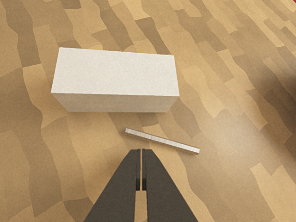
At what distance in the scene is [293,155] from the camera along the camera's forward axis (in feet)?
0.535

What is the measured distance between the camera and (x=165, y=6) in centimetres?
21.5

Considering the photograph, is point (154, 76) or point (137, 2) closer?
point (154, 76)

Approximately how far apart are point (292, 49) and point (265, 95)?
0.358 ft

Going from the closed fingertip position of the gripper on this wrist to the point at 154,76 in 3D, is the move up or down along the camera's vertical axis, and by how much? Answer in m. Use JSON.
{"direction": "up", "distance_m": 0.063}

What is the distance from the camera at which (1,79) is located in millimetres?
142

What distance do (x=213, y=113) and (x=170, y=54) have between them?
0.284ft

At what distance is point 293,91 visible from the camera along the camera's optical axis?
0.196 metres

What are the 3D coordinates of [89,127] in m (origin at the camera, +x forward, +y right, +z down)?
(0.139, -0.053, 0.015)

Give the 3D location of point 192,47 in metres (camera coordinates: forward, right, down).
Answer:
(0.196, 0.057, -0.081)

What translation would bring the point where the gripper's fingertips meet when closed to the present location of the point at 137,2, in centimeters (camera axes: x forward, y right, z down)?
(8.3, -0.9, -18.3)

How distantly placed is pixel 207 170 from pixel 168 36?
0.162 meters

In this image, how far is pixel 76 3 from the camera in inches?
7.52

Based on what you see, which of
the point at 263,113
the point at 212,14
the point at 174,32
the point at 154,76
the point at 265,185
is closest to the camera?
the point at 154,76

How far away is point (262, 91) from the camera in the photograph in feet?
0.617

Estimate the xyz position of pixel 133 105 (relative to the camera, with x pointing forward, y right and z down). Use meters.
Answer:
(0.135, -0.012, -0.005)

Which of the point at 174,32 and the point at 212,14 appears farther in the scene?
the point at 212,14

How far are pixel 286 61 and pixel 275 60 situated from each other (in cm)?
1.8

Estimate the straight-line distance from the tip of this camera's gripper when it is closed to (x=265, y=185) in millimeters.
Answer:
125

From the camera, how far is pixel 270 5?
26.0 centimetres

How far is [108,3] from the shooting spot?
200mm

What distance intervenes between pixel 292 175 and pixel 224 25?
204mm

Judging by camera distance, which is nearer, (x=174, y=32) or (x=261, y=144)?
(x=261, y=144)

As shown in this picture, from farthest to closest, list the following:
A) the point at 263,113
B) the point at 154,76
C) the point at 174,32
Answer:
1. the point at 174,32
2. the point at 263,113
3. the point at 154,76

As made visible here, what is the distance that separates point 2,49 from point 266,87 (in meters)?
0.297

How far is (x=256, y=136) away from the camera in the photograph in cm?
16.4
